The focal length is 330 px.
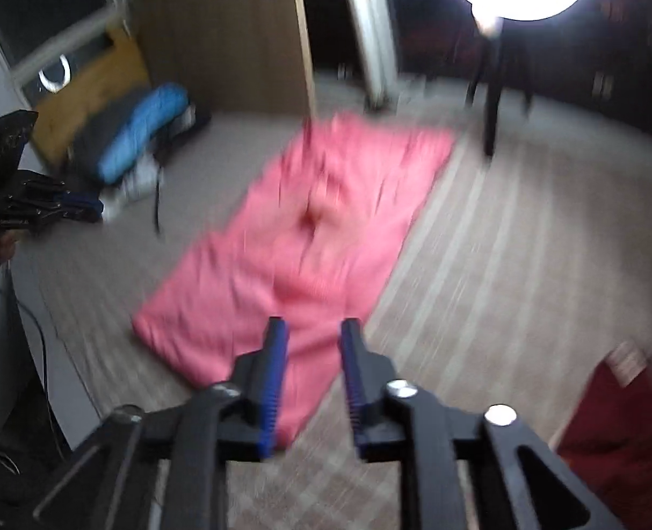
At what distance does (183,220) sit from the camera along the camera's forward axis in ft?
1.39

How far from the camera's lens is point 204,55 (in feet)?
1.81

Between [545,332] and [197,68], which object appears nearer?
[545,332]

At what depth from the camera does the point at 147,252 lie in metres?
0.40

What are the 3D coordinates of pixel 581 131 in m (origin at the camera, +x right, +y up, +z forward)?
(0.394, 0.191, 0.359)

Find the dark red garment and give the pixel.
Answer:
(634, 442)

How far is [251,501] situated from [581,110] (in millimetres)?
671

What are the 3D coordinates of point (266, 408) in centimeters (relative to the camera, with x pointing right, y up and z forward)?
(-1.4, -3.5, 7.3)

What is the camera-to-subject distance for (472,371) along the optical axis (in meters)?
0.23

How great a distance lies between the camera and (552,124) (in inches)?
15.02

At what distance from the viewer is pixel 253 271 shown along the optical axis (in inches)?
13.40

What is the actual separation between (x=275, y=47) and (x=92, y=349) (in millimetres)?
528

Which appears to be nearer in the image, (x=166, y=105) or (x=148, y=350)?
(x=148, y=350)

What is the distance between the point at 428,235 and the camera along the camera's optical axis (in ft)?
1.03

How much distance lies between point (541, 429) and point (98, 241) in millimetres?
621

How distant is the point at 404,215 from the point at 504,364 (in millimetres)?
182

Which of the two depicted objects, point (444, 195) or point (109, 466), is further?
point (444, 195)

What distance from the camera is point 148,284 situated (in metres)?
0.37
